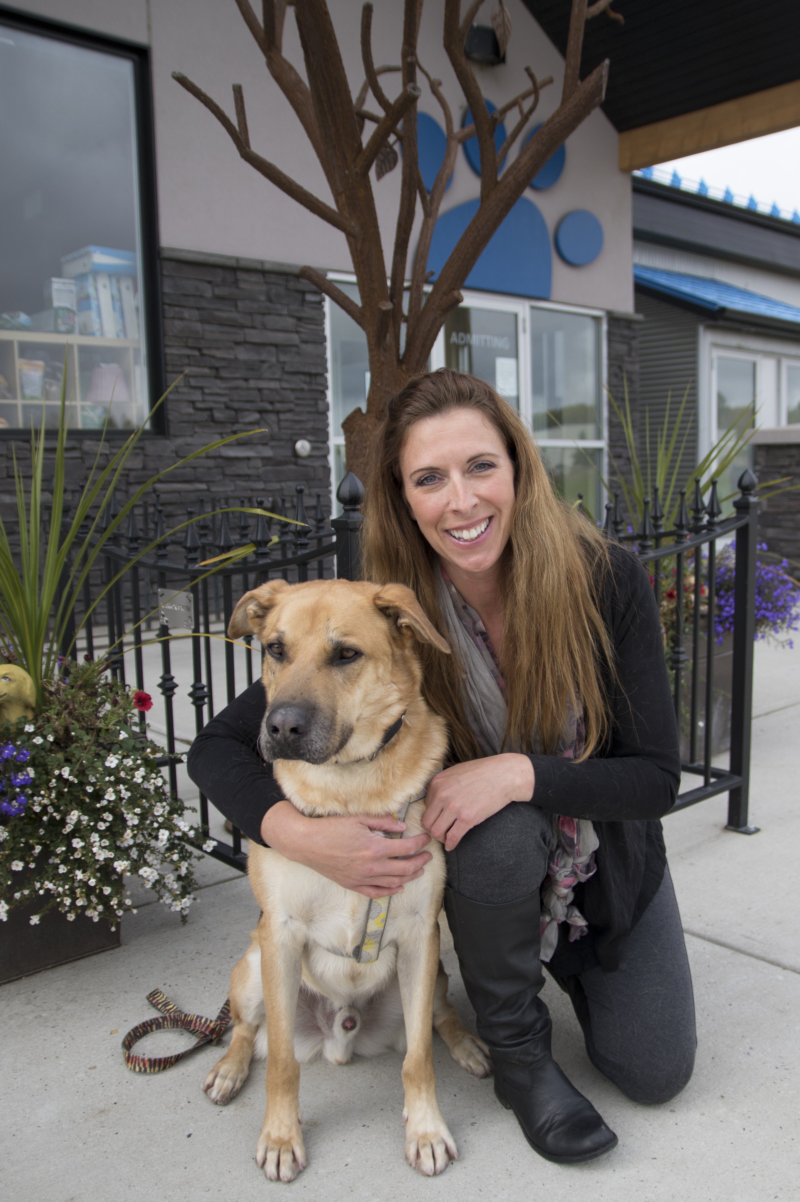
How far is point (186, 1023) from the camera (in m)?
2.15
